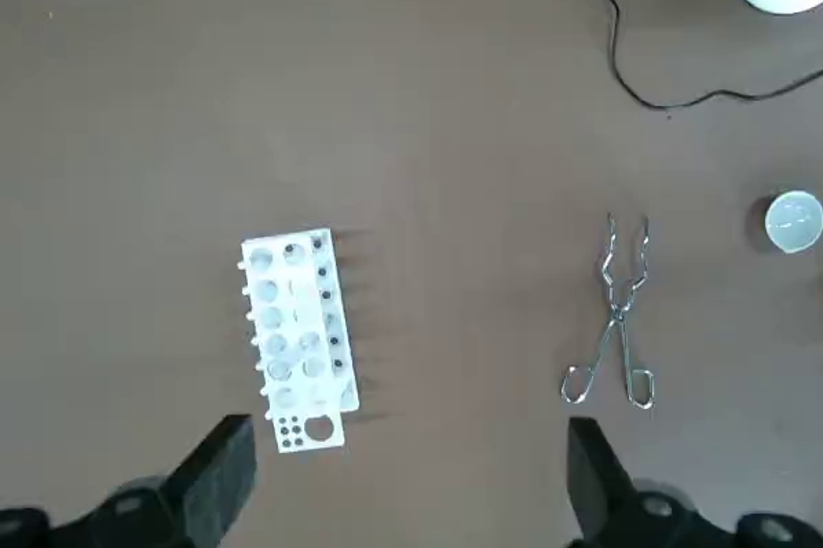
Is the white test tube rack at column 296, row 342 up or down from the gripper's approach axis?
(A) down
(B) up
(A)
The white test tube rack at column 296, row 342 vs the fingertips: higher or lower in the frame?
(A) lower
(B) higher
(B)
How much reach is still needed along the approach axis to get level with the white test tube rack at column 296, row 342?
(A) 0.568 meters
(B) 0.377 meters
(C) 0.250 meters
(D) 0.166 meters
(B)
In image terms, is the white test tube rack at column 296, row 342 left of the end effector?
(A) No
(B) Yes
(B)
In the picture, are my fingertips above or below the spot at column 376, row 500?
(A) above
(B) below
(A)
